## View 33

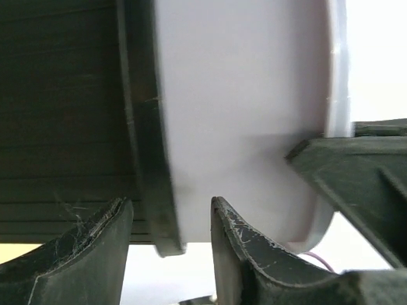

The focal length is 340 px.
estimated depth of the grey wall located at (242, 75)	13 cm
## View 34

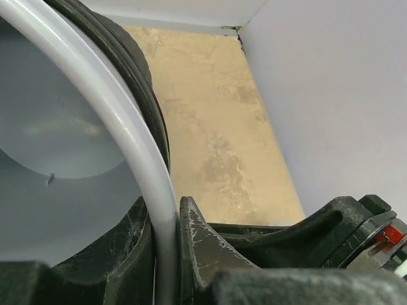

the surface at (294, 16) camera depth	67 cm
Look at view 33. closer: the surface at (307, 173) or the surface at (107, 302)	The surface at (107, 302)
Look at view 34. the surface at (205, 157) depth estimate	58 cm
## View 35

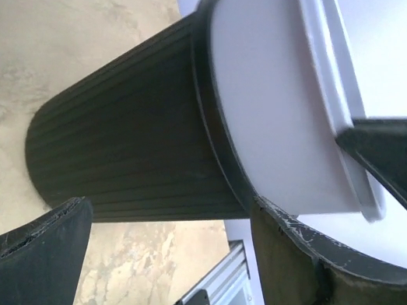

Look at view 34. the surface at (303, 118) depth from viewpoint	67 cm
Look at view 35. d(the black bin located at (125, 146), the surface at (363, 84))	53 cm
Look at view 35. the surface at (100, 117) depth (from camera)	31 cm
